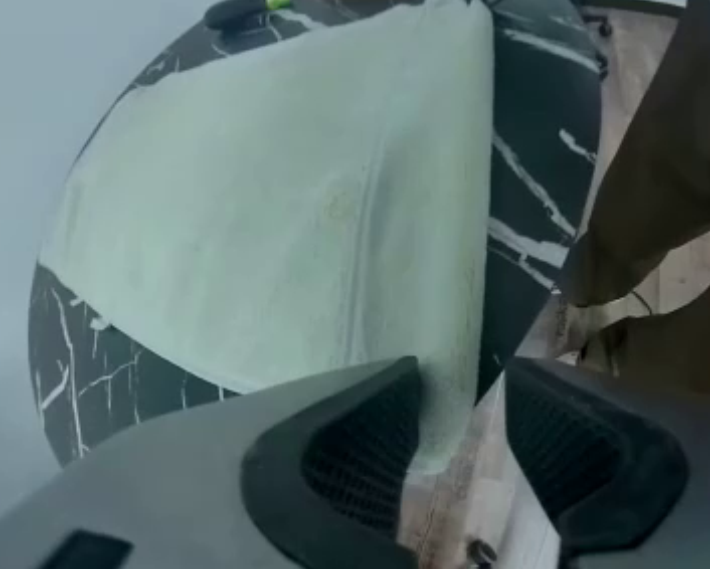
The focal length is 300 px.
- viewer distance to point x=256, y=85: 197 millimeters
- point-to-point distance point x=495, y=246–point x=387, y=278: 49 millimeters
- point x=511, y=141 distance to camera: 129 millimeters
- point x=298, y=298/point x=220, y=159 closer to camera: Point x=298, y=298
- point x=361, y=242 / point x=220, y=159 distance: 118 millimeters
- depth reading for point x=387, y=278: 125 millimeters
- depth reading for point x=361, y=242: 132 millimeters
